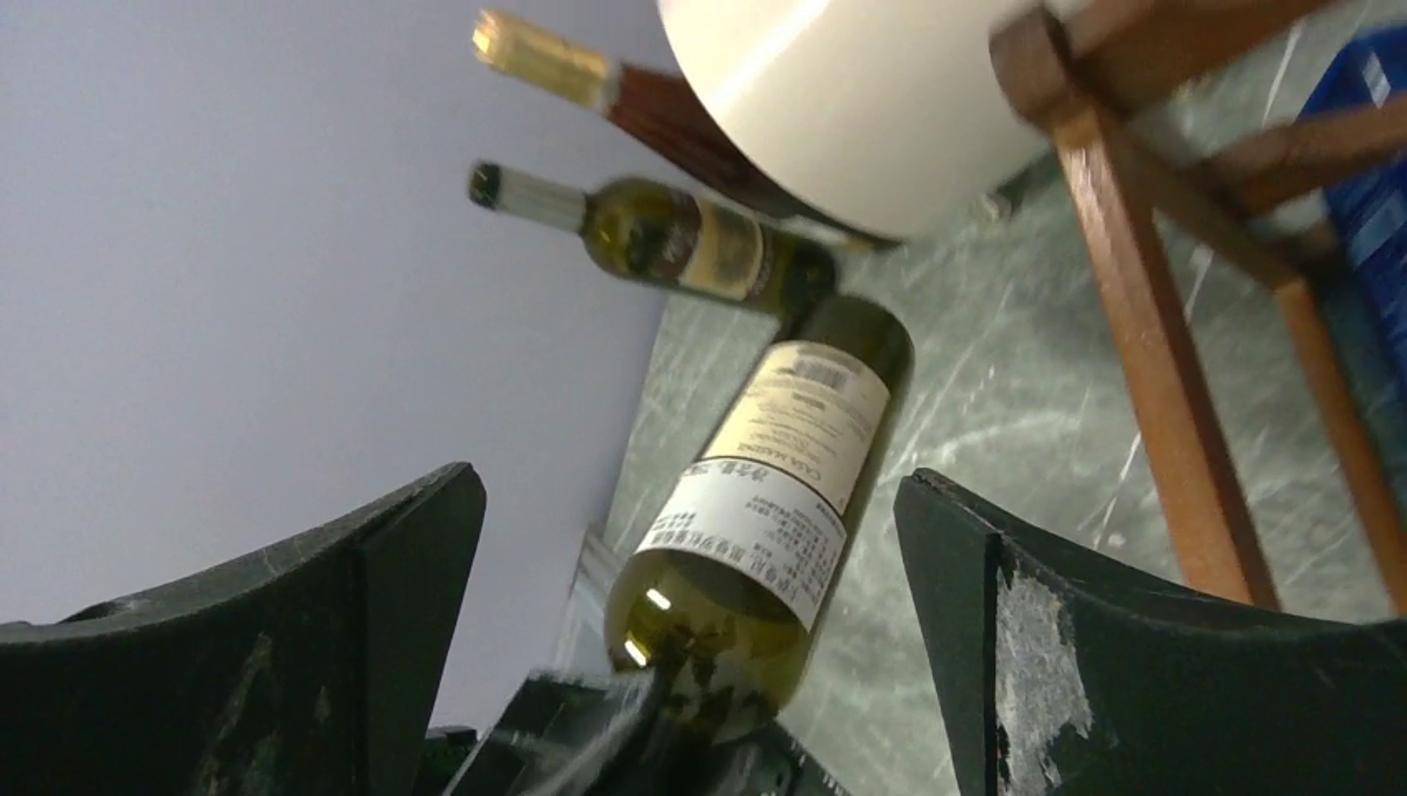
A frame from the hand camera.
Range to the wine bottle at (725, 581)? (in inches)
It's 8.9 inches away.
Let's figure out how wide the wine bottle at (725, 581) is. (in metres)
Around 0.064 metres, I'd say.
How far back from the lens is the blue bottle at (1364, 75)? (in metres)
I'd say 0.266 metres.
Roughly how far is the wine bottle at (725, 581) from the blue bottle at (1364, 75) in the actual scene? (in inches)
Just about 11.8 inches.
